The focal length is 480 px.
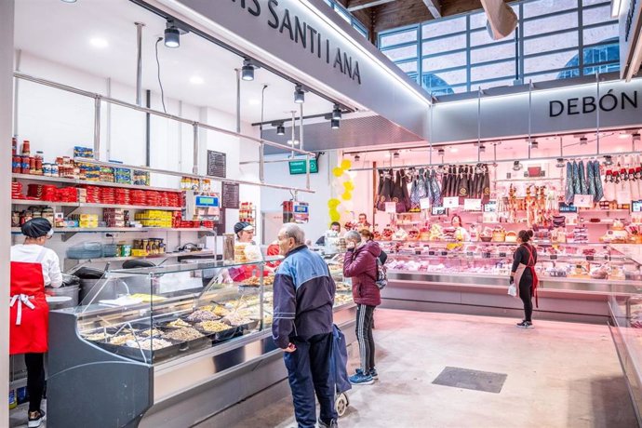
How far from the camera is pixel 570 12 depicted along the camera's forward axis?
12547mm

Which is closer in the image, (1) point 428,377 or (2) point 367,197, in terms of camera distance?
(1) point 428,377

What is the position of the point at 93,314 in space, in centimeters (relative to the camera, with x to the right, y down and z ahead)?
(-173, 77, 368)

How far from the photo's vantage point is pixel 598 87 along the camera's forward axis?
8508 millimetres

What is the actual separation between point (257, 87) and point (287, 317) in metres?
4.30

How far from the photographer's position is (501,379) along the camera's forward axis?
17.5 feet

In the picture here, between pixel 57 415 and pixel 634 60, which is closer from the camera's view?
pixel 57 415

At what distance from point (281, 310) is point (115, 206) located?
4.21m

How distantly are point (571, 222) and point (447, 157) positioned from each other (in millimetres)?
3260

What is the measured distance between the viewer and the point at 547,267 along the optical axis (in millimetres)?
8594

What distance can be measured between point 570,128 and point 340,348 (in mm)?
7203

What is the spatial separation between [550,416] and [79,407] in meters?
3.89

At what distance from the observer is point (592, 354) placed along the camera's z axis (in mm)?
6305

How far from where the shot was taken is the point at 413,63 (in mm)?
13906

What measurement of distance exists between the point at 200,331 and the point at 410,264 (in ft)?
21.7

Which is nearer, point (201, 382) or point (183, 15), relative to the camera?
point (201, 382)

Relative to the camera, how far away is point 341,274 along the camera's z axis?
6.37 meters

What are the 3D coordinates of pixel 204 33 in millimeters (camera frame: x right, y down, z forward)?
(-1141, -1768, 4738)

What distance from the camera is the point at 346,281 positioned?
21.3 feet

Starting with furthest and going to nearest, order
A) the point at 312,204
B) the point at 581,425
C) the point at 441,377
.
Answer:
the point at 312,204 → the point at 441,377 → the point at 581,425

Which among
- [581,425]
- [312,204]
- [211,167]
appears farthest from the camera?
[312,204]

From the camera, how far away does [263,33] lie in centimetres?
495

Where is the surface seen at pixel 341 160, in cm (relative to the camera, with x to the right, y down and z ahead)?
(50, -128, 1157)
